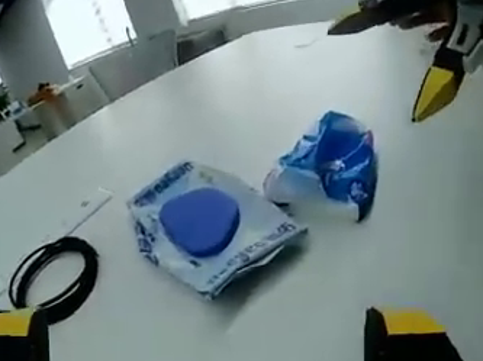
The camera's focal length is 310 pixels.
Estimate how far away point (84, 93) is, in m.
3.171
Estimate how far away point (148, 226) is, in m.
0.341
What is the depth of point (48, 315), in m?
0.258
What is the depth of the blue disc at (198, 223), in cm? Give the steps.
Real size: about 7.9 cm
Edges: (170, 238), (239, 204)
Size in the image = sqrt((239 - 170)^2 + (238 - 204)^2) = 77 px
Distance from the camera = focal length * real size / size in the image = 310 * 7.9 / 77 = 31.8 cm
